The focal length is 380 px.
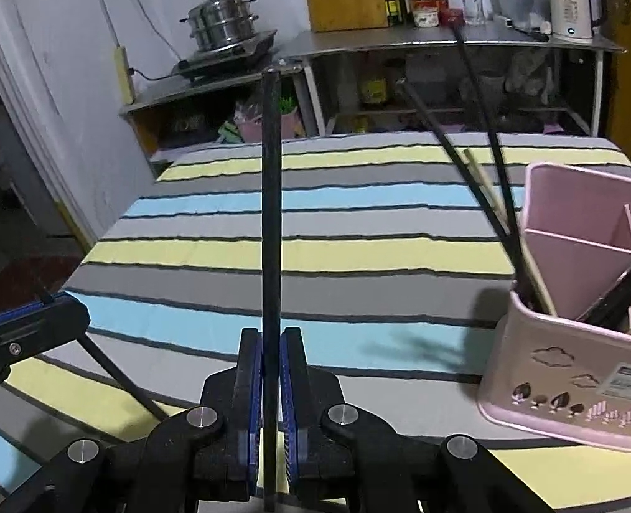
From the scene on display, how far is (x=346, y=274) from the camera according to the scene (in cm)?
35.9

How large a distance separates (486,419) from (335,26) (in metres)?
1.50

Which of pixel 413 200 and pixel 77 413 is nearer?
pixel 77 413

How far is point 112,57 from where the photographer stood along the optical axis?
1.17m

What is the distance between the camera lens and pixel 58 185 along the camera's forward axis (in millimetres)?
1180

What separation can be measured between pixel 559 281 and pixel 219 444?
0.644ft

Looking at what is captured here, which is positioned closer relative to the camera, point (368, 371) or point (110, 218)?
point (368, 371)

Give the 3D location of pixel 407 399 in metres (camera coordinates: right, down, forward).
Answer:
(0.067, 0.101, 0.254)

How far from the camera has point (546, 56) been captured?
44.85 inches

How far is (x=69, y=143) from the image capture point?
3.581 ft

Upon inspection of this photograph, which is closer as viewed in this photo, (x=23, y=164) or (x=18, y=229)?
(x=23, y=164)

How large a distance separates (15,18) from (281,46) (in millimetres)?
978

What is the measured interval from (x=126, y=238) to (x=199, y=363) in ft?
0.87

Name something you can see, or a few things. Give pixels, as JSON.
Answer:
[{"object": "pink utensil holder", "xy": [605, 362]}]

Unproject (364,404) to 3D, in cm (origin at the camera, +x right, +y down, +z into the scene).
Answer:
(3.7, 10.5, 25.8)

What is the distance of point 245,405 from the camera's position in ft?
0.28

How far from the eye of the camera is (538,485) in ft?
0.59

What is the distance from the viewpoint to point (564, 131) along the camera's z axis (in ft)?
3.92
